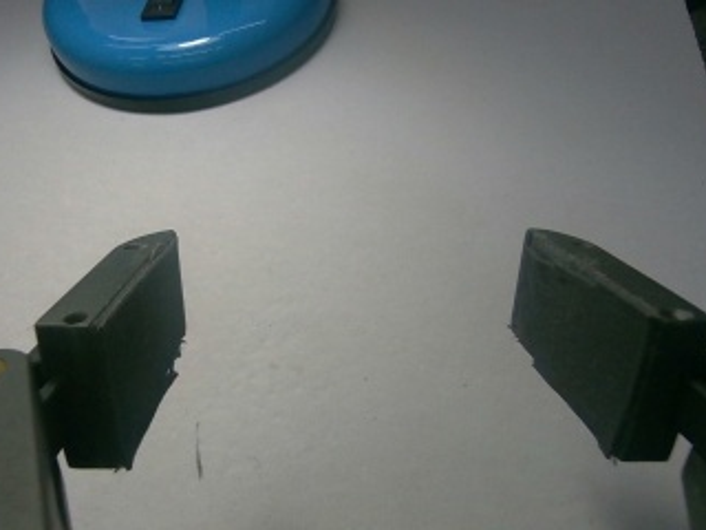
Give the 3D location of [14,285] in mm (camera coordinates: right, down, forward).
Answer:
(-119, 7, 157)

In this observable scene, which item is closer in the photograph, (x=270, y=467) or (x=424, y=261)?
(x=270, y=467)

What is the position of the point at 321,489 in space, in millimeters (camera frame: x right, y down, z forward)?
(-9, 59, 125)

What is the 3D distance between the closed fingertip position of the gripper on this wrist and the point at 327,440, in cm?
4.4

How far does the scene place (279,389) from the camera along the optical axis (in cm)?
13.8

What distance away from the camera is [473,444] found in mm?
130

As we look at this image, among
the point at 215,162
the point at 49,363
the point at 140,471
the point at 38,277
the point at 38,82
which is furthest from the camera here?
the point at 38,82

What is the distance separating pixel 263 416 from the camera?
0.134 metres

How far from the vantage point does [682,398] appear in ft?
0.242

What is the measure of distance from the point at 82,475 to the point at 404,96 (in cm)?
17.8

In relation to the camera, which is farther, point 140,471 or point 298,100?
point 298,100

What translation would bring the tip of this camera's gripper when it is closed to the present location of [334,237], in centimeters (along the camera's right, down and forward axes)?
(-0.6, -1.8, 5.3)

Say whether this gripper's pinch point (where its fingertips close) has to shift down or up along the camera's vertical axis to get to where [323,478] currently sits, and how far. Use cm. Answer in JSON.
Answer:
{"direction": "down", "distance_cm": 4.8}

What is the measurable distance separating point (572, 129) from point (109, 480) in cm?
19.7

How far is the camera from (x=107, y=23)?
7.77 inches

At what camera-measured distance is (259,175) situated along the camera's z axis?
0.181m

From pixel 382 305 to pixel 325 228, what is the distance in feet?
0.117

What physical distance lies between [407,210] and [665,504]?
0.354 feet

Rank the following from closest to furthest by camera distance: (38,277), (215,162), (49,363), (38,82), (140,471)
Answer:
1. (49,363)
2. (140,471)
3. (38,277)
4. (215,162)
5. (38,82)

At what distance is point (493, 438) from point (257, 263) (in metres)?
0.089

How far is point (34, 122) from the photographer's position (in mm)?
201

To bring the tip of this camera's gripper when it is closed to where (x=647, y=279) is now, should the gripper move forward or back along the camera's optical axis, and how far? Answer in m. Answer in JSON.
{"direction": "back", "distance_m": 0.031}

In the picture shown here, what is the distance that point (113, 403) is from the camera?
0.224 ft

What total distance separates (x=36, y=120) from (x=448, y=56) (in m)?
0.186

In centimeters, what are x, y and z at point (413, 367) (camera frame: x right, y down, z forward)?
(1.7, 3.0, 14.2)

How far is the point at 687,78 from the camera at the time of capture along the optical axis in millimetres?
203

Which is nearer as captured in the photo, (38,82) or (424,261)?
(424,261)
